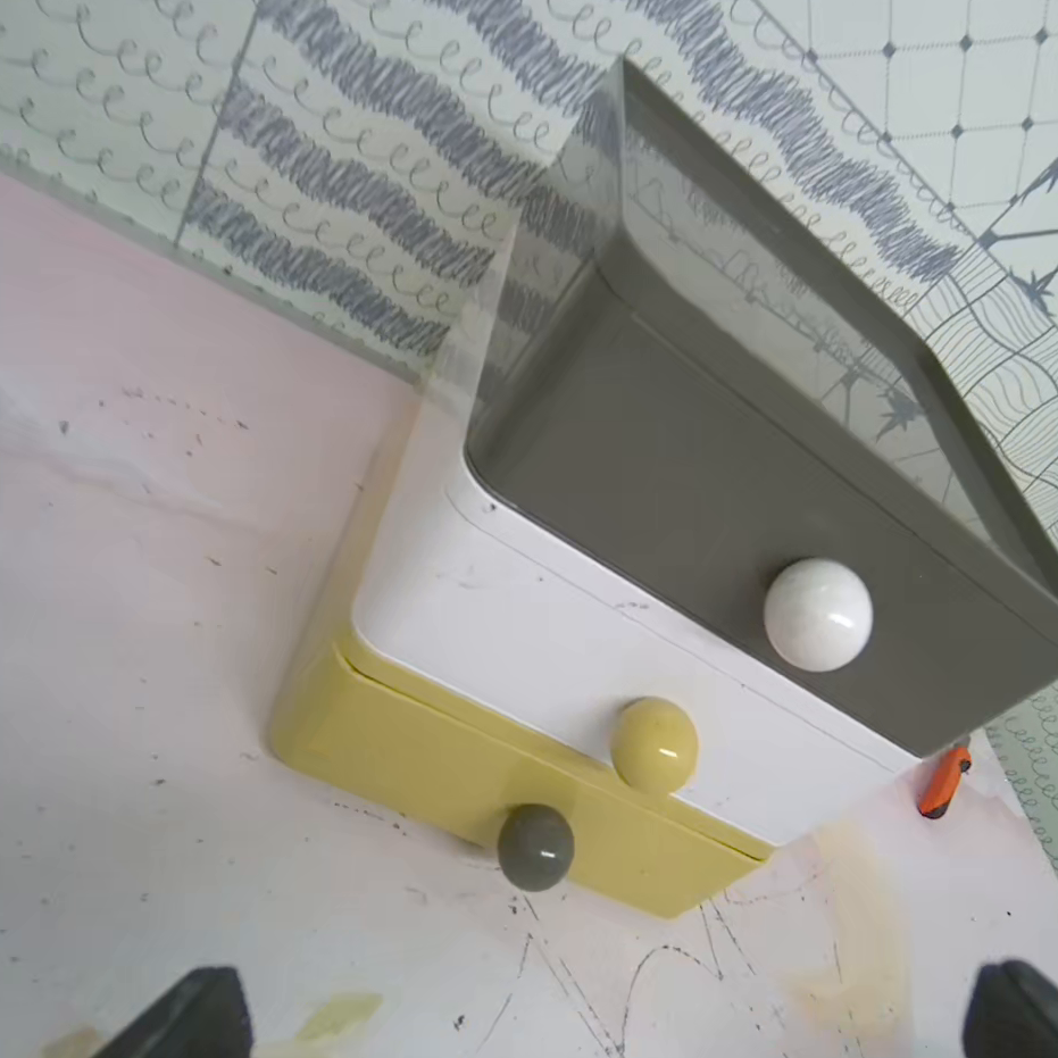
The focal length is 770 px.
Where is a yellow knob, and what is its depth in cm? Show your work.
Location: (656, 738)
Opposite edges: (613, 732), (697, 760)
Span in pixels = sqrt((697 - 613)^2 + (760 - 732)^2) = 89 px
Real span: about 2.8 cm
Distance = focal length * real span / span in pixels = 770 * 2.8 / 89 = 24.2 cm
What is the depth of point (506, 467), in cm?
19.5
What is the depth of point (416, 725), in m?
0.256
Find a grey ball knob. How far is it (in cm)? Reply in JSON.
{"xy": [534, 846], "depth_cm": 27.4}
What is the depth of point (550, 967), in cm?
30.2
